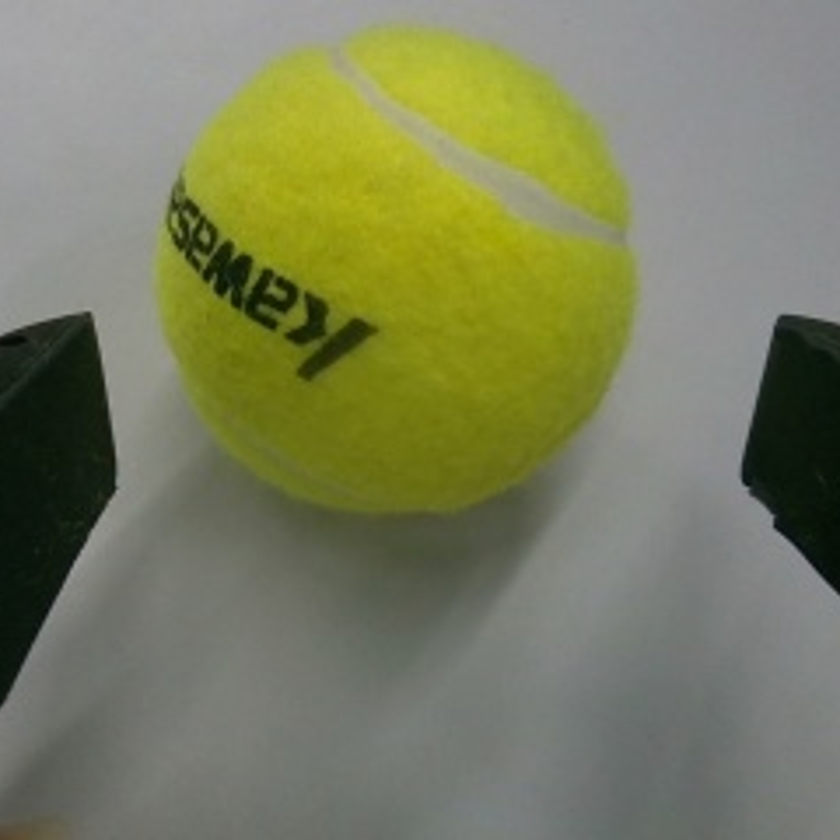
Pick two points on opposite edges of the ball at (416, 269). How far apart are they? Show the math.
True span ≈ 6.0 cm
Opposite edges: (159, 269), (635, 269)
Span in the image = 635 - 159 = 476 px
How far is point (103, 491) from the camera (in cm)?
9.5
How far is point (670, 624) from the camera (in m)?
0.128
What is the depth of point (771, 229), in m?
0.177
